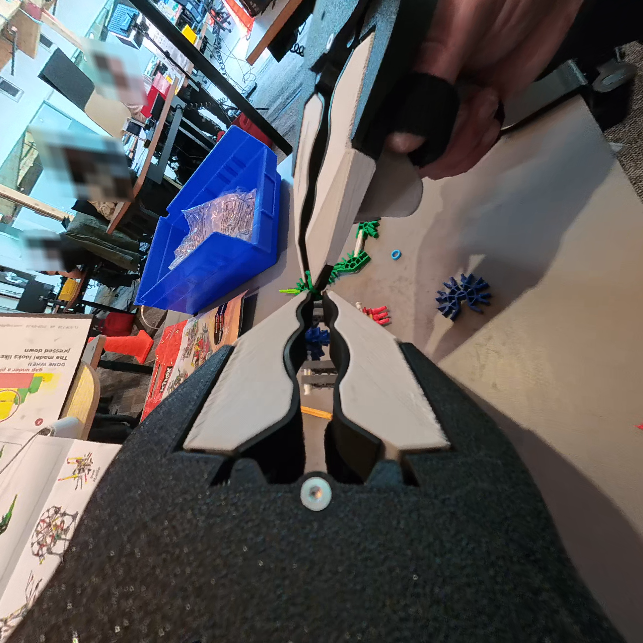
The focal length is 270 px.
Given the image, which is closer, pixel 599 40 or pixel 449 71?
pixel 449 71

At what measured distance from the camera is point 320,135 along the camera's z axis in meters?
0.14

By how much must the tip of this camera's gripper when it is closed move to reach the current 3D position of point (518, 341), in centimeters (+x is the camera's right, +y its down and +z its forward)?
(13.0, 2.9, 2.7)

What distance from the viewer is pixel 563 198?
0.611 feet

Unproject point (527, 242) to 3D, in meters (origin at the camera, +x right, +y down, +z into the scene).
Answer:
(0.147, -0.056, 0.193)

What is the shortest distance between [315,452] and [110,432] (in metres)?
1.30

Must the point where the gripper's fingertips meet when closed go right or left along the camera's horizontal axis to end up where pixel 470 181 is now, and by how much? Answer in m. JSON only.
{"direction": "right", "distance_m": 0.130}

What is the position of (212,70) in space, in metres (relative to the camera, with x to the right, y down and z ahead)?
(-0.434, -1.002, 1.076)

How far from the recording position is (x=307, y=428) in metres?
0.27

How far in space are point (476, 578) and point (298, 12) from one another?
63.96 inches

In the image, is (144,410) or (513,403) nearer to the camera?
(513,403)

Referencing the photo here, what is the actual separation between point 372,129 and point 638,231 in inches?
6.76

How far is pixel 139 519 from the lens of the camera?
0.05 metres

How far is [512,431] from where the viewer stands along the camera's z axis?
0.17m

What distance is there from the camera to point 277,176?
1.499 ft

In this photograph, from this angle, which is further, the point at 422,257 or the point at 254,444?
the point at 422,257

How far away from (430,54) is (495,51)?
4.8 cm

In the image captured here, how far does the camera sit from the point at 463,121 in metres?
0.14

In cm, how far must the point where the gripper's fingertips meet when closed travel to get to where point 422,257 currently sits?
13.8

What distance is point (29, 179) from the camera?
4.70 metres

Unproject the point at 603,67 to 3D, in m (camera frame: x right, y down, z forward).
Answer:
(0.225, -0.202, 0.215)

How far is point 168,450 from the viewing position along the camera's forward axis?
62 mm

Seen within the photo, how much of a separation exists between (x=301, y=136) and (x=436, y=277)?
150 mm

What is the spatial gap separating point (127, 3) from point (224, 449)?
11.120 feet

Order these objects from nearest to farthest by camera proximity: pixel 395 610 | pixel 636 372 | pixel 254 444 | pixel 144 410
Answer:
pixel 395 610 → pixel 254 444 → pixel 636 372 → pixel 144 410

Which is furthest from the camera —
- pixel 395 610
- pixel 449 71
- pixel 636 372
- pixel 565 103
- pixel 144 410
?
pixel 144 410

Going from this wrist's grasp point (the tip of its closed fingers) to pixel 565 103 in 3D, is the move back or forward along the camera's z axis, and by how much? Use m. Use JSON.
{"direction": "forward", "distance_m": 0.052}
